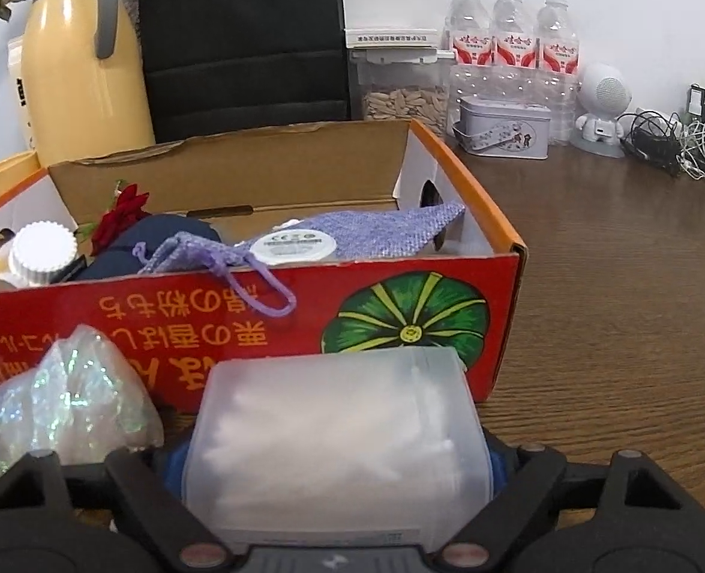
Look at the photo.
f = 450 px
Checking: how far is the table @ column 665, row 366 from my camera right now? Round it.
0.19 meters
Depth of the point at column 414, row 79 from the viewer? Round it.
0.47 meters
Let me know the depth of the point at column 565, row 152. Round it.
0.54 meters
